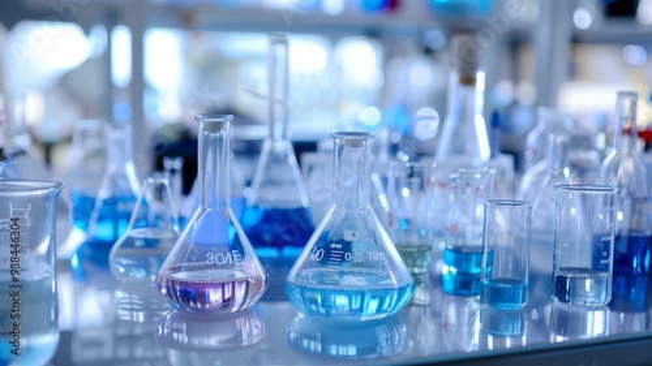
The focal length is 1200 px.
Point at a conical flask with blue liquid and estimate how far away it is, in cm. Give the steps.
Location: (278, 180)
Edges: (278, 34), (278, 274)
Apparent span = 274 − 34 = 240 px
Real span ≈ 22.5 cm
Distance = focal length × real span / apparent span = 1200 × 22.5 / 240 = 112.5 cm
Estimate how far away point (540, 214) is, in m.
1.138
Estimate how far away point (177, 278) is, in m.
0.915
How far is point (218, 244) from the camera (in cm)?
94.1
